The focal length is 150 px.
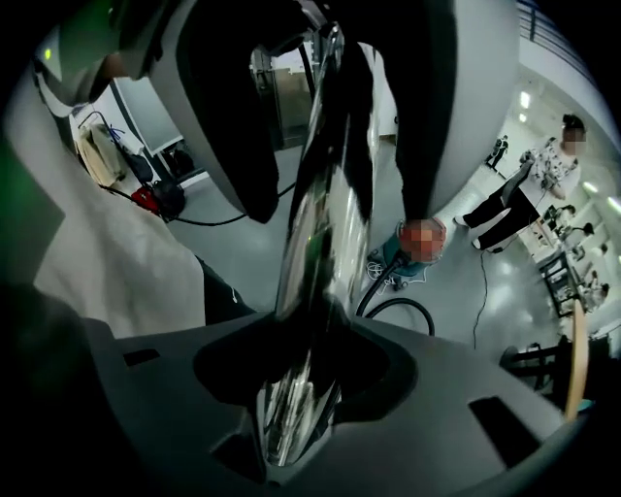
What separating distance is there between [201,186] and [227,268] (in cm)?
144.7

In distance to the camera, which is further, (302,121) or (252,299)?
(302,121)

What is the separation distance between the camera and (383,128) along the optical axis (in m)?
2.145

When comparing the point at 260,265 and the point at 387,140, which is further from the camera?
the point at 387,140

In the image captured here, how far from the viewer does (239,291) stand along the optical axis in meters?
0.986

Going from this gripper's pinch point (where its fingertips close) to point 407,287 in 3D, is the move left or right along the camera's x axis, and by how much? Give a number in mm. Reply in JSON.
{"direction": "right", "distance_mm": 751}

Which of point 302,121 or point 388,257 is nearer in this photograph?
point 388,257

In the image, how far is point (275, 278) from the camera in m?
1.037

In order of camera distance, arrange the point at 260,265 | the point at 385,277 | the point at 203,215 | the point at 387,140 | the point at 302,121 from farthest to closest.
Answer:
the point at 387,140 → the point at 302,121 → the point at 203,215 → the point at 260,265 → the point at 385,277

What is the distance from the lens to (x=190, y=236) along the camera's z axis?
1275mm

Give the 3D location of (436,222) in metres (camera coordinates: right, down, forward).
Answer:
(0.744, -0.119, 0.678)

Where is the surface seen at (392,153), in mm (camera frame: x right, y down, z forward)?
(1479, -1539, 2082)

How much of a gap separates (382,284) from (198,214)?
6.345ft

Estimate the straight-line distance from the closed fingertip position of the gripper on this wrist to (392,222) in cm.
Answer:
145.1

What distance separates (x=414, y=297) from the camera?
0.894 m

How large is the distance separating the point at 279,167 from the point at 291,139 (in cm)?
67.0

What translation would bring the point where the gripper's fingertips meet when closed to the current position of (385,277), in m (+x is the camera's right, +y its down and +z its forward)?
(0.449, 0.134, 0.643)

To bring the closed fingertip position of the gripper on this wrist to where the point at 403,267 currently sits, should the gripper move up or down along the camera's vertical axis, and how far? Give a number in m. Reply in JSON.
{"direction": "down", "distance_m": 0.095}

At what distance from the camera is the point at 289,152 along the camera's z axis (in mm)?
2099

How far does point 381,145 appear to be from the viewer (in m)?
2.266

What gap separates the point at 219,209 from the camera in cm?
145.8

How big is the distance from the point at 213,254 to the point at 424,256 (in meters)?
1.525

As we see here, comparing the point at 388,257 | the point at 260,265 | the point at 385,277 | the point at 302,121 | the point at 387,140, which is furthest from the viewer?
the point at 387,140

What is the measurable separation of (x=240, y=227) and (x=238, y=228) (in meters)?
0.021

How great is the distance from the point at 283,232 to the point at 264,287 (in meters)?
0.494

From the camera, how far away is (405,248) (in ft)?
2.363

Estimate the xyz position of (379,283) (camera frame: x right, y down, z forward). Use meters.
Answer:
(0.409, 0.225, 0.753)
